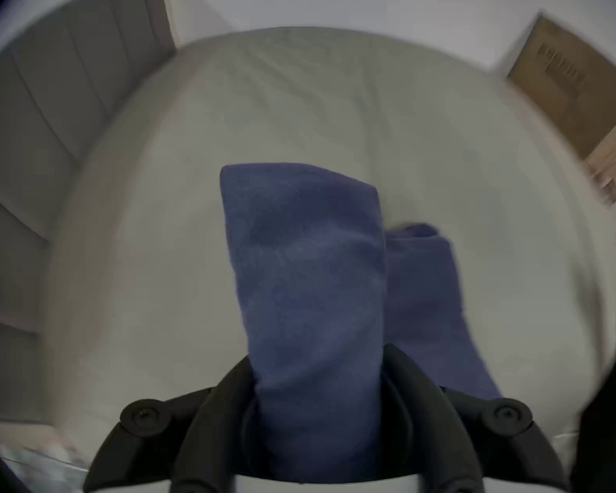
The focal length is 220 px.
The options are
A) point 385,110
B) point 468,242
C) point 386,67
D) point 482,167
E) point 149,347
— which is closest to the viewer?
point 149,347

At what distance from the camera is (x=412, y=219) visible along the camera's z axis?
223 millimetres

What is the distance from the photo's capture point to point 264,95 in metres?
0.324

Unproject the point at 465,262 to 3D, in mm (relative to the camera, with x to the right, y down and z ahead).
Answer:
(168, 18, 200)

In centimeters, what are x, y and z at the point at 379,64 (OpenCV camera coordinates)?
(16.2, -43.4, 39.4)

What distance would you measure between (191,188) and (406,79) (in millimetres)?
475

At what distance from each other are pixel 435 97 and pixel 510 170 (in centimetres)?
21.2

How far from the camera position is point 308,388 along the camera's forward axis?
2.81 inches

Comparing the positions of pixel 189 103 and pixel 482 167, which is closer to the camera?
pixel 482 167

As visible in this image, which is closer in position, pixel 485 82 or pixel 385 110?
pixel 385 110

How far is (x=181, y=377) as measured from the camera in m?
0.170

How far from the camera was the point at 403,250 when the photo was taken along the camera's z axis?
8.12 inches

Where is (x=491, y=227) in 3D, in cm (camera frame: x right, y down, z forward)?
(22.9, -2.2, 21.6)

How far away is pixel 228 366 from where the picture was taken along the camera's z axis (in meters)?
0.174

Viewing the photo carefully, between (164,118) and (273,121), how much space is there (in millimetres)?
233

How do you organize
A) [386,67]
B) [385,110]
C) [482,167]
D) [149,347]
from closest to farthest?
1. [149,347]
2. [482,167]
3. [385,110]
4. [386,67]

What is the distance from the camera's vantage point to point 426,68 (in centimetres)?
40.7

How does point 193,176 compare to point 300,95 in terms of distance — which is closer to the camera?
point 193,176

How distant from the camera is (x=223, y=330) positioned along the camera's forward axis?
0.187m

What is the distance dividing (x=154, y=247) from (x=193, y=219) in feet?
0.195

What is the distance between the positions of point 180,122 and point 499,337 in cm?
54.5

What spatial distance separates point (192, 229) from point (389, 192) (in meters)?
0.225

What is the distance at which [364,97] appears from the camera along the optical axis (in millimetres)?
320
